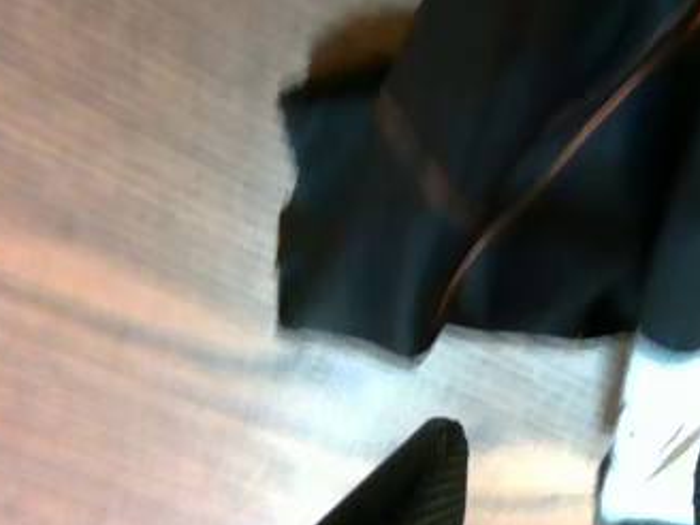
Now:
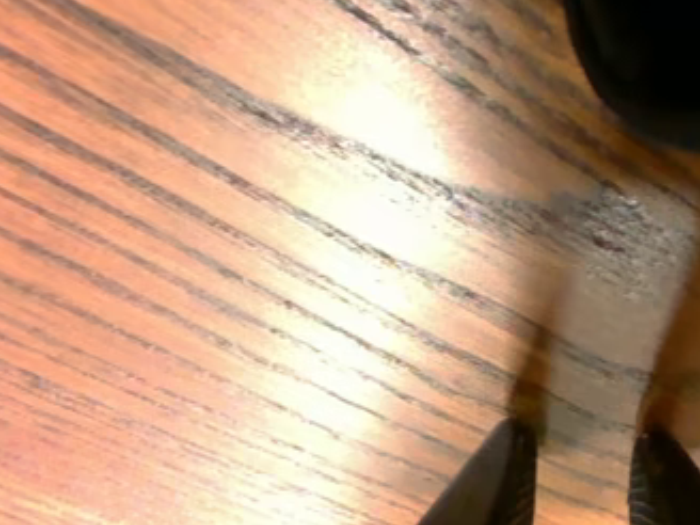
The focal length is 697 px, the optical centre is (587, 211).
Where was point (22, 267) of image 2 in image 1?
[1, 431]
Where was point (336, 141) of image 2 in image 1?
[163, 340]
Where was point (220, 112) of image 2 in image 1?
[102, 332]
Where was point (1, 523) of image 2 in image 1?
out of view
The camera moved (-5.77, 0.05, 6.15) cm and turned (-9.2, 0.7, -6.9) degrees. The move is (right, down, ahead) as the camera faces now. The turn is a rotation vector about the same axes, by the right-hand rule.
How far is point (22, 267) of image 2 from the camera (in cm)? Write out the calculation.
Same point in image 1: (1, 431)
Lens distortion: too large to triangulate
Depth ≈ 8.7 cm
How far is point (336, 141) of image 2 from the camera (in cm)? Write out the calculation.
Same point in image 1: (163, 340)
Lens distortion: small
Corrected for the turn = (163, 340) rotated by (9.2, -0.7, 6.9) degrees = (150, 176)
Parallax in x = 150 - 336 = -186 px
Pixels from centre = 150 - 587 = -437 px
Depth = (focal length × move right - pixels from centre × move ahead) / parallax = (697 × (-5.77) - (-437) × 6.15) / (-186) = (-4021.69 - (-2687.55)) / (-186) = -1334.14 / (-186) = 7.2 cm
